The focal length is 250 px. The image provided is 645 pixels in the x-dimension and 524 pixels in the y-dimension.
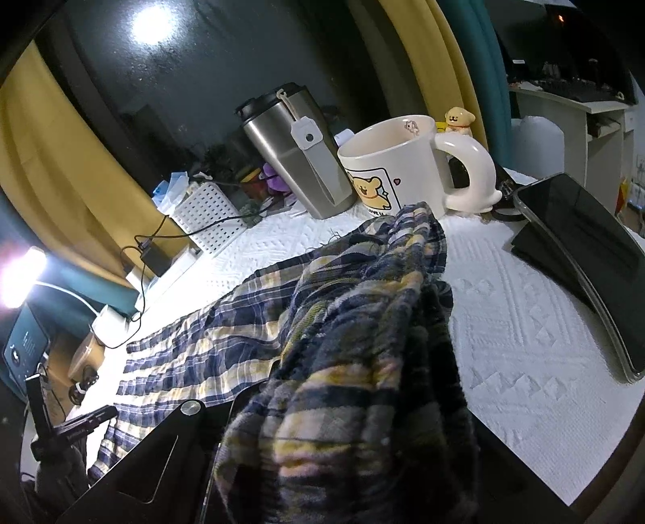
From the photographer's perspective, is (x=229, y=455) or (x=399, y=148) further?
(x=399, y=148)

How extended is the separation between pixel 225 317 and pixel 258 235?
7.81 inches

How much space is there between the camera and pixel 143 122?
31.8 centimetres

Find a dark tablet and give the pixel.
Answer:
(584, 258)

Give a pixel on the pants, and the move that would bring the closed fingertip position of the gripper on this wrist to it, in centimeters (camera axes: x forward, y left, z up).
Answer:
(355, 343), offset (-6.5, -0.9, 1.9)

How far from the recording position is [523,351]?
0.096m

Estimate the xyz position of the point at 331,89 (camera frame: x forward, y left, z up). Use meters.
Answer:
(0.427, -0.029, 0.413)

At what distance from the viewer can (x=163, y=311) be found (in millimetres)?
400

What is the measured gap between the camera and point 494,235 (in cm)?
15.4

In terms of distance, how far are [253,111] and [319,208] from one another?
5.52 inches

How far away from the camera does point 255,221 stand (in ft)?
1.354

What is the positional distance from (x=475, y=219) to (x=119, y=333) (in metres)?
0.697

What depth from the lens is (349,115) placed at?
18.65 inches

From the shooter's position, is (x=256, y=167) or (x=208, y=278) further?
(x=256, y=167)

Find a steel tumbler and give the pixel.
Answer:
(294, 161)

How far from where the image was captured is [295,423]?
0.166 feet

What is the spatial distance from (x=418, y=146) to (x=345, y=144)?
0.267ft

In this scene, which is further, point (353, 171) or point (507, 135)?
point (507, 135)

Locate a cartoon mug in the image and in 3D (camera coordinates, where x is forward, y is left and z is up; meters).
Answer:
(403,169), at (0.168, -0.064, 0.082)

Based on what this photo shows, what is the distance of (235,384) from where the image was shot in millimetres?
166

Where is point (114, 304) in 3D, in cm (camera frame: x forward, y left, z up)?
(45.4, 50.2, -6.4)
